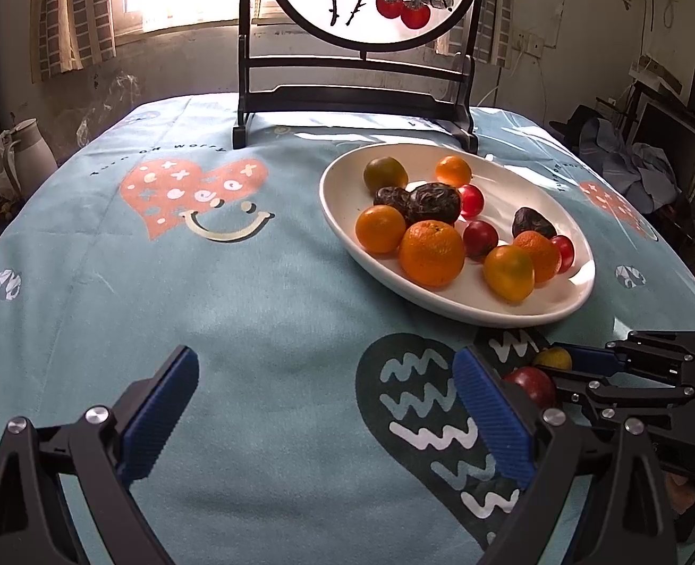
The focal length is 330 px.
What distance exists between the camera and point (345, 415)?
0.535 ft

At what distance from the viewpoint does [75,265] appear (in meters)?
0.19

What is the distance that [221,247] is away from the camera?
0.772 ft

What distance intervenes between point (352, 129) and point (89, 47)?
3.060ft

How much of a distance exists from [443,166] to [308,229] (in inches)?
6.23

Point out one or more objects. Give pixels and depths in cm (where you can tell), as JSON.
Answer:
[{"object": "plum", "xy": [530, 384]}, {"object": "dark stand", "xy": [364, 47], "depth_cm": 37.4}, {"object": "plate", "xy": [341, 216]}, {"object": "white jug", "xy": [27, 142]}, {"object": "yellow-green fruit", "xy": [552, 358], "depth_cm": 17.4}]

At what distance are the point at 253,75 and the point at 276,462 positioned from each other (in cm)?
107.0

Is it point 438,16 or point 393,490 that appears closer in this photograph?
point 393,490

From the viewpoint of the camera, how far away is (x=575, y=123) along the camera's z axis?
0.91m

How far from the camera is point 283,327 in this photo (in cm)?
19.4

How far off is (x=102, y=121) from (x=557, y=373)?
3.775 ft

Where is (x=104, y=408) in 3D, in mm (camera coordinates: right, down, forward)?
(-63, 36, 64)

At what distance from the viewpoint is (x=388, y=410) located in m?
0.17

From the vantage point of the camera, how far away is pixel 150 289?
0.19m

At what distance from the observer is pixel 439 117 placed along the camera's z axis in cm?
46.9

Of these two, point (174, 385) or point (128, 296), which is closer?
point (174, 385)

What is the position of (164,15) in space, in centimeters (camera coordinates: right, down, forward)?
(-55.5, -81.6, 63.0)

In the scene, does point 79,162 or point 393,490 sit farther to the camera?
point 79,162
